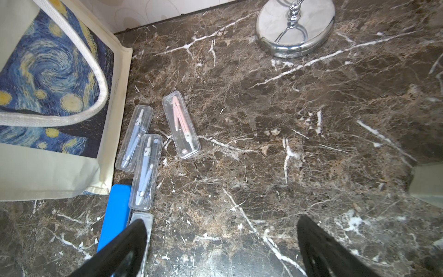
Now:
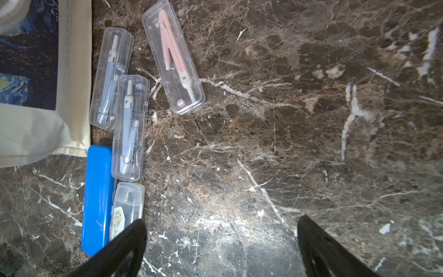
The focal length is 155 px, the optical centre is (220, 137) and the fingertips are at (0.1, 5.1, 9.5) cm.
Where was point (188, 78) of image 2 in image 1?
[190, 135]
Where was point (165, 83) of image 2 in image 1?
[174, 138]
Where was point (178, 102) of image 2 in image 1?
[183, 151]
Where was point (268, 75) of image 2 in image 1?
[239, 133]
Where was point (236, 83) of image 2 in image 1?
[220, 138]
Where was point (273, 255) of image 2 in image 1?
[250, 260]
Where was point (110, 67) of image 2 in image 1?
[136, 128]
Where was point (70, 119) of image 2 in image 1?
[102, 164]
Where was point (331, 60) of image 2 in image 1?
[272, 125]
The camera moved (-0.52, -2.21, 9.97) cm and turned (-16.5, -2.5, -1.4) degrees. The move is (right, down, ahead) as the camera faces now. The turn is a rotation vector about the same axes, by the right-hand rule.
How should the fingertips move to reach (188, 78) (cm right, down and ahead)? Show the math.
Match in image 1: (190, 135)
Lens distortion: small, but non-square pixels can throw off triangulation
Depth by eye ≈ 18.8 cm
Right of the camera ≈ -3.9 cm
Down from the camera ≈ -6.7 cm
From the fingertips = (right, down, depth) − fingertips = (-3.9, -6.7, 18.8) − (0.1, 5.1, 9.5) = (-4.0, -11.8, 9.3) cm
If I closed now, would that point be between the fingertips? no
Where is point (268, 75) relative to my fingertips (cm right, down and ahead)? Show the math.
Match in image 1: (239, 133)
Lens distortion: small
Without the rotation = (239, 133) rotated by (16.5, 2.5, 1.4) degrees = (248, 87)
Parallax in x = 248 − 268 = -20 px
Pixels from centre = 248 − 220 = 28 px
Depth = (focal length × move right − pixels from centre × move ahead) ÷ parallax = (155 × (-0.52) − 28 × 9.97) ÷ (-20) = (-80.6 − 279.16) ÷ (-20) = -359.76 ÷ (-20) = 18.0 cm
Right of the camera ≈ 5.6 cm
Down from the camera ≈ -6.8 cm
From the fingertips = (right, down, depth) − fingertips = (5.6, -6.8, 18.0) − (0.1, 5.1, 9.5) = (5.5, -11.9, 8.5) cm
If I closed now, would that point be between the fingertips? no
